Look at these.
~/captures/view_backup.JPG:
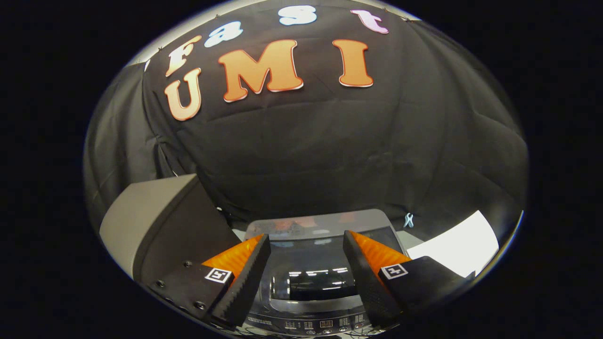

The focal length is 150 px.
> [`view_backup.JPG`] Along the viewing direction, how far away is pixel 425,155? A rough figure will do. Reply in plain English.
The photo places pixel 425,155 at a depth of 74 cm.
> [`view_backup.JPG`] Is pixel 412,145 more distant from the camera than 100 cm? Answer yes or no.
No
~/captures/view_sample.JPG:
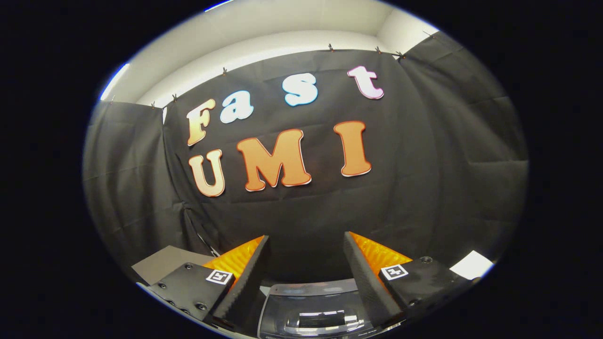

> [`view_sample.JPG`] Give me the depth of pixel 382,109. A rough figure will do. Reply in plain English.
The distance between the lens and pixel 382,109 is 72 cm.
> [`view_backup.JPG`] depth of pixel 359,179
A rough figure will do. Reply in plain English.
From the look of it, pixel 359,179 is 86 cm from the camera.
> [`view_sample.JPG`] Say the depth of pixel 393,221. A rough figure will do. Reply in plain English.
Pixel 393,221 is at a depth of 78 cm.
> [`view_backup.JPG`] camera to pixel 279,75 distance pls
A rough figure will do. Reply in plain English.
The distance from the camera to pixel 279,75 is 54 cm.
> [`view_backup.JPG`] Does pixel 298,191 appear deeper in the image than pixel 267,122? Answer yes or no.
Yes
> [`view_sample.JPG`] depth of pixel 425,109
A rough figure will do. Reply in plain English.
The camera is separated from pixel 425,109 by 67 cm.
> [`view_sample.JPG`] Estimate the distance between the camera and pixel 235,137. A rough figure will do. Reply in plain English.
The distance between the lens and pixel 235,137 is 82 cm.
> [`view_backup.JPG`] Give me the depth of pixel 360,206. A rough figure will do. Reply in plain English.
The estimated depth of pixel 360,206 from the camera is 99 cm.
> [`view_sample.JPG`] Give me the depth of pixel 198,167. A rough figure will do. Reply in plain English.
Pixel 198,167 appears at a camera distance of 87 cm.
